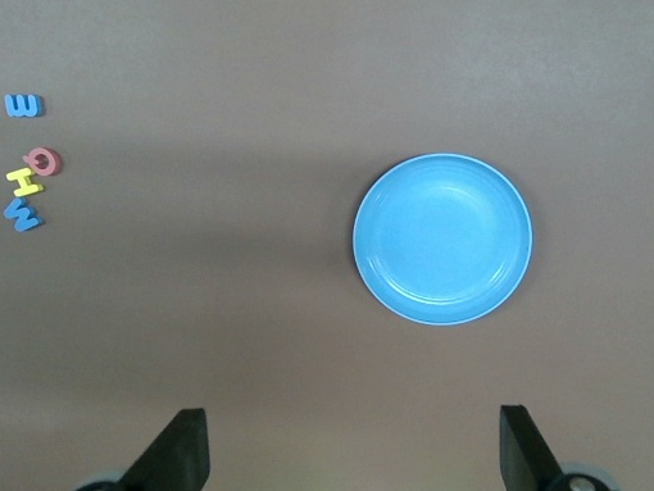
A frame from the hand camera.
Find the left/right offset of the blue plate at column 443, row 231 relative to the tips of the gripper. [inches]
right by 3.1 in
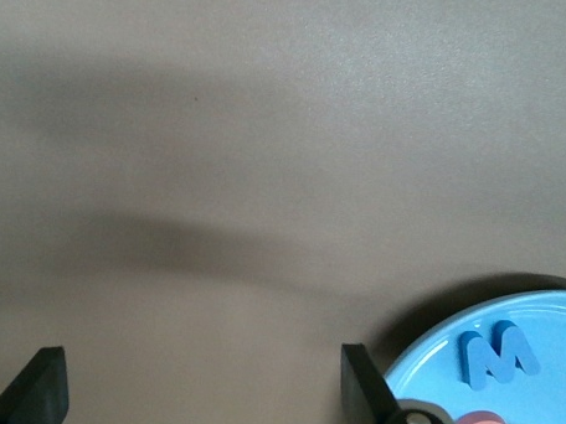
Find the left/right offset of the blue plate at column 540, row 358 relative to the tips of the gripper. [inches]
right by 7.0 in
